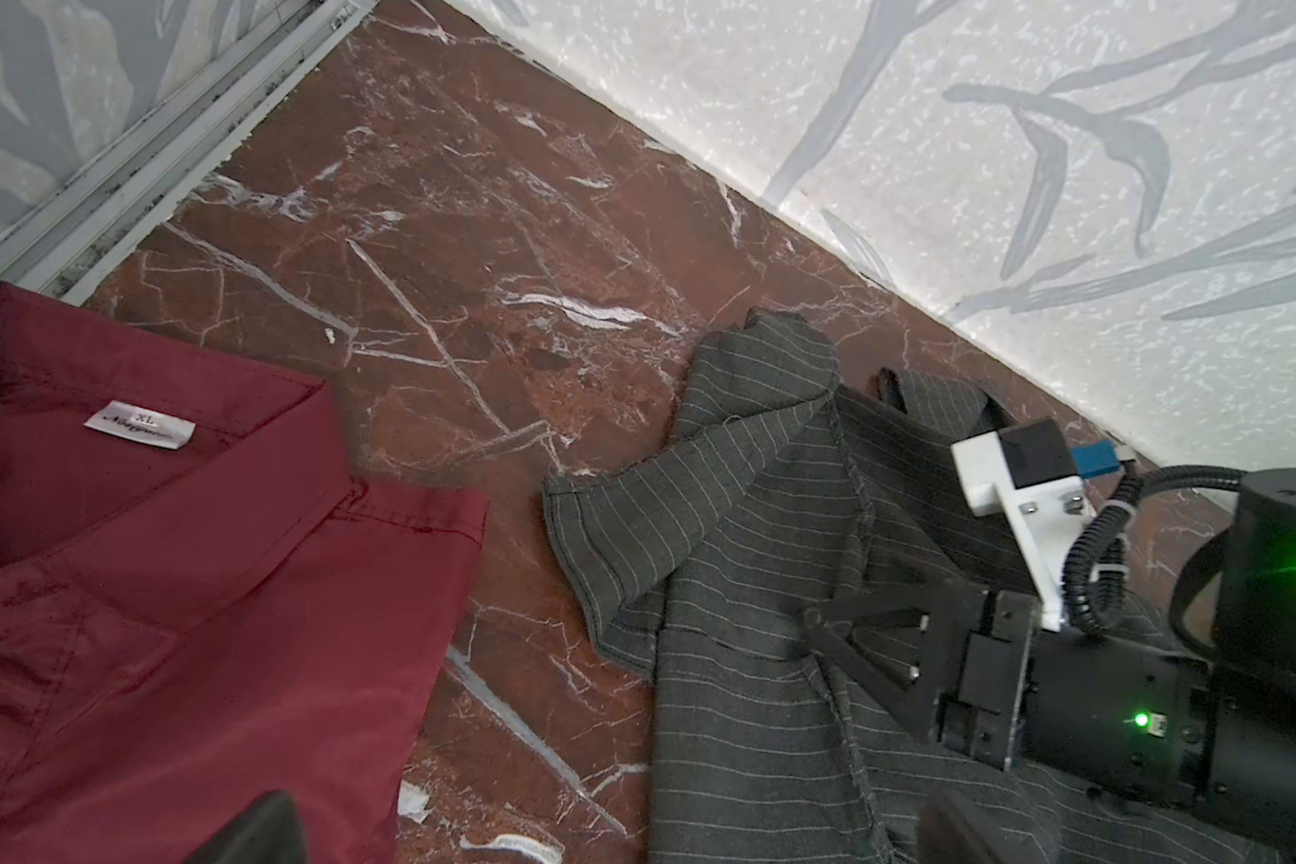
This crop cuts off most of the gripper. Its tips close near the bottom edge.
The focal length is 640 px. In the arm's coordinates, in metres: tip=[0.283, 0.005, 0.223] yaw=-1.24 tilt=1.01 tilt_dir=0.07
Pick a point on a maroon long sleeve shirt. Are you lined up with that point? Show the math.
Maroon long sleeve shirt: pixel (48, 637)
Where the gripper would land, going straight down: (411, 834)
Offset right in the picture ≈ -0.135 m
Offset up in the picture ≈ 0.058 m
Picture right, in the arm's axes = (cos(yaw), sin(yaw)) = (cos(-1.24), sin(-1.24)) = (0.325, -0.946)
Picture up, in the arm's axes = (-sin(yaw), cos(yaw)) = (0.946, 0.325)
Move = offset right × picture right + offset up × picture up = -0.135 × (0.325, -0.946) + 0.058 × (0.946, 0.325) = (0.011, 0.147) m
Goal = tip + move = (0.283, 0.005) + (0.011, 0.147) = (0.294, 0.152) m
Length of the move = √(0.011² + 0.147²) = 0.147 m
Lined up (within 0.02 m)? 0.147 ≥ 0.02, so no
